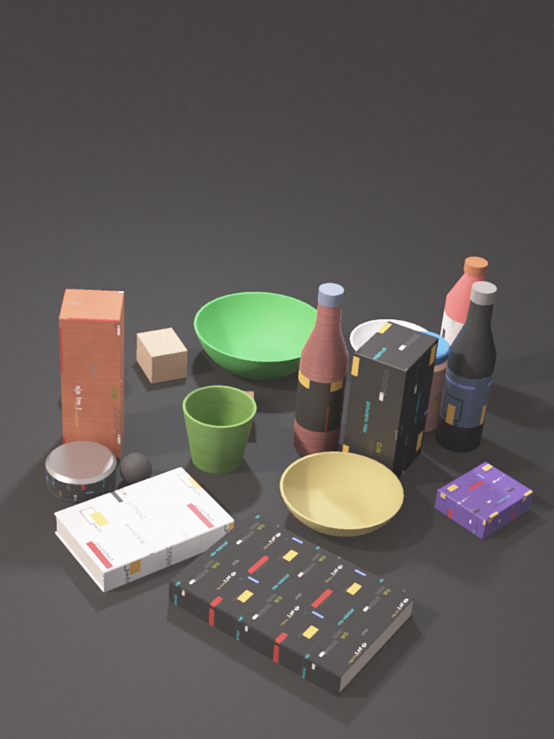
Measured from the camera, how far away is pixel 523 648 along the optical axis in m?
1.358

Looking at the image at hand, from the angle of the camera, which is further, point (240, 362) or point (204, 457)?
point (240, 362)

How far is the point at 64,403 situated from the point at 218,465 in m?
0.204

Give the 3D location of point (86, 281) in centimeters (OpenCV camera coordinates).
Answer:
(-29.7, -13.7, 196.7)

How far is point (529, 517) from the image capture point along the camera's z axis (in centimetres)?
154.6

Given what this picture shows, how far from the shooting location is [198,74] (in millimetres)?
2775

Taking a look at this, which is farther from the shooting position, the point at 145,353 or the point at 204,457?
the point at 145,353

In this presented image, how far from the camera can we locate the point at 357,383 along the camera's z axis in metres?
1.526

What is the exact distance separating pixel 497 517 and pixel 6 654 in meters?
0.591

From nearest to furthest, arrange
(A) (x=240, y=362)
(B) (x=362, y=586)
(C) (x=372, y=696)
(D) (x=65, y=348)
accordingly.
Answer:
(C) (x=372, y=696)
(B) (x=362, y=586)
(D) (x=65, y=348)
(A) (x=240, y=362)

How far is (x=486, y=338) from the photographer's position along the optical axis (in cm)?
157.2

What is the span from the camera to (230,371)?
1.739m

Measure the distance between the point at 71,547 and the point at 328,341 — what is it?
1.292 feet

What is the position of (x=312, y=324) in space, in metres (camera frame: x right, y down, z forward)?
(0.051, -0.065, 1.814)

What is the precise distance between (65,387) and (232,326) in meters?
0.377

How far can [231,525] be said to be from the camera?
146.0 cm

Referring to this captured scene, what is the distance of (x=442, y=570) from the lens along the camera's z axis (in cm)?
145.5
